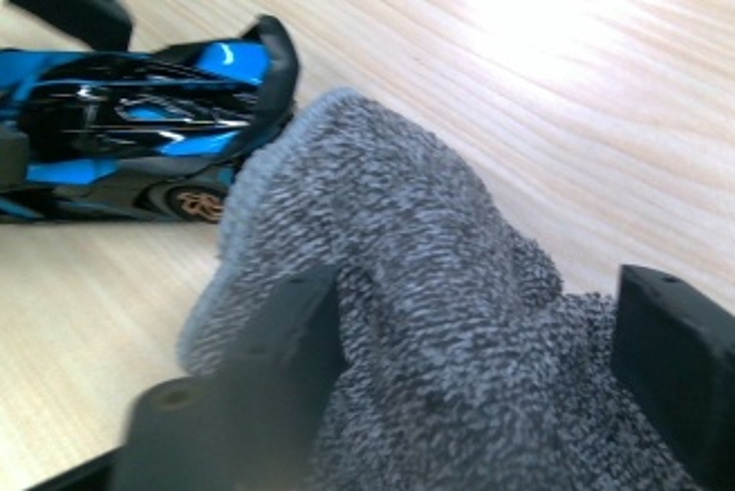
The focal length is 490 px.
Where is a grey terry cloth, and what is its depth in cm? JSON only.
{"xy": [487, 440], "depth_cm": 7.3}
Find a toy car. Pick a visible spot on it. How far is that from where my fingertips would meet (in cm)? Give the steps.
Where the fingertips would meet: pixel (475, 297), depth ≈ 11.2 cm
Toy car: pixel (110, 135), depth ≈ 15.4 cm
Forward = object depth - fingertip depth = 15.4 - 11.2 = 4.2 cm
Right of the fingertips ≈ -11.3 cm
Down from the fingertips ≈ -4.9 cm
Distance = √(forward² + right² + down²) = √(4.2² + (-11.3)² + (-4.9)²) = 13.0 cm
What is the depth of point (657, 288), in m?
0.089
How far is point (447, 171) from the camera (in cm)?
10.8
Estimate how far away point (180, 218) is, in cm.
16.4
